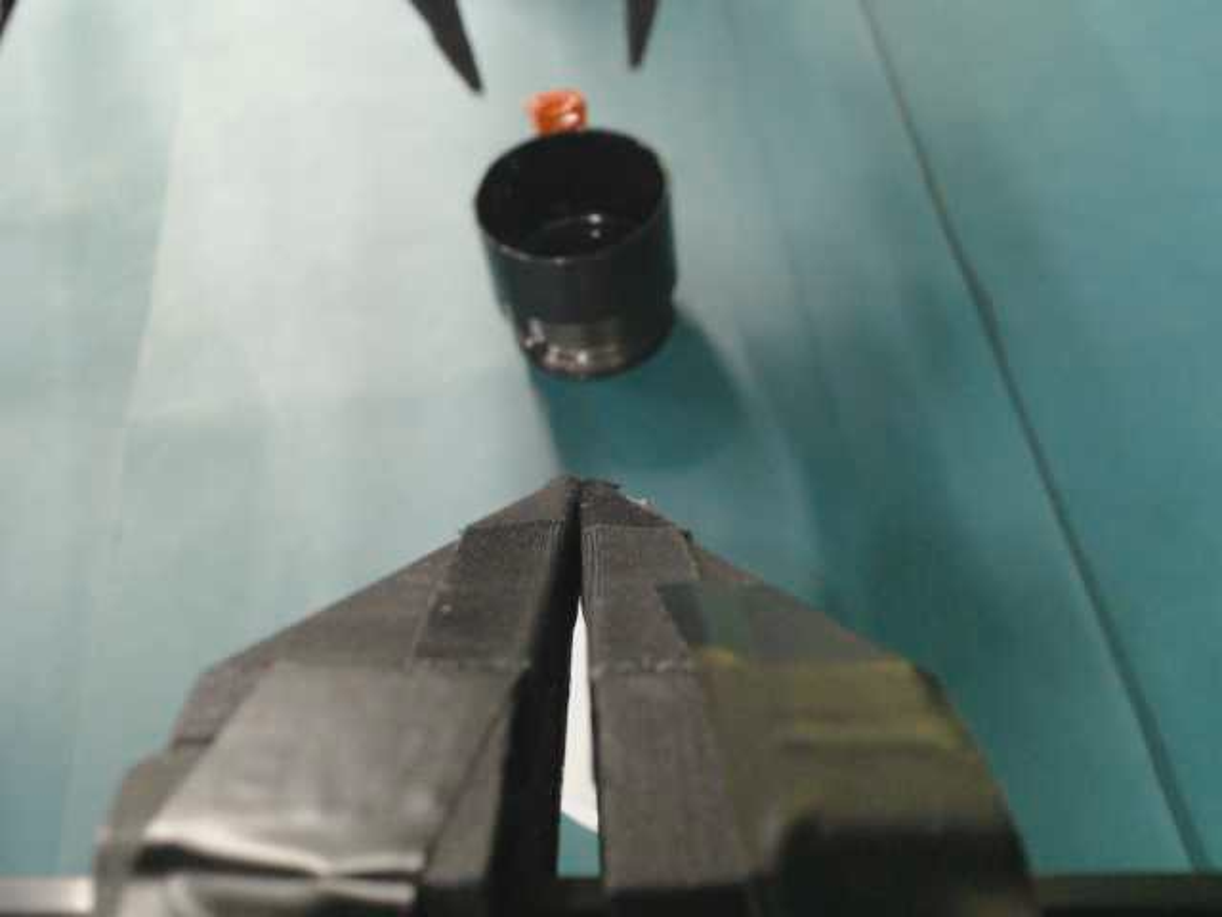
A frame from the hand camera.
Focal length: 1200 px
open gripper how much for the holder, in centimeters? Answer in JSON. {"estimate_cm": 6.4}
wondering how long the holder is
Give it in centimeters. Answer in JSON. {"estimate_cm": 9.3}
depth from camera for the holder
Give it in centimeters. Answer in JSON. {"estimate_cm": 48.3}
